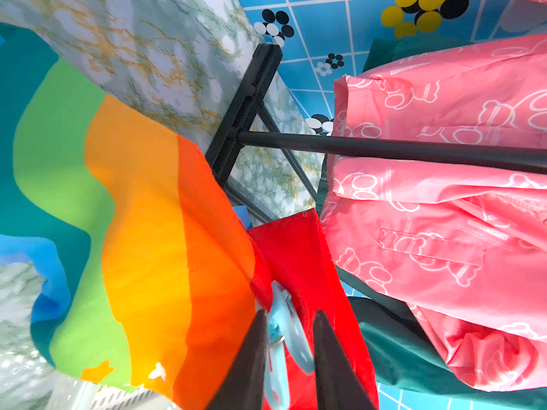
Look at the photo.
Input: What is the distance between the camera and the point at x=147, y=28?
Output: Approximately 0.263 meters
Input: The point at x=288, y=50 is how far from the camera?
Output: Approximately 0.448 meters
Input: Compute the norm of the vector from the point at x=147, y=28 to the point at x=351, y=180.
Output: Approximately 0.284 meters
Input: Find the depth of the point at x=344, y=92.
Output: Approximately 0.291 meters
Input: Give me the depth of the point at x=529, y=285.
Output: Approximately 0.216 meters
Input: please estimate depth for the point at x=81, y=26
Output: Approximately 0.217 meters
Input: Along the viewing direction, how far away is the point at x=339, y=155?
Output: Approximately 0.290 meters
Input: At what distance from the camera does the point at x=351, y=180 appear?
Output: Approximately 0.243 meters
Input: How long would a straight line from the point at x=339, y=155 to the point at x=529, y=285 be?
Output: Approximately 0.226 meters
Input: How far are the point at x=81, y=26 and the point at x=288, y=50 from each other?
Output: Approximately 0.341 meters
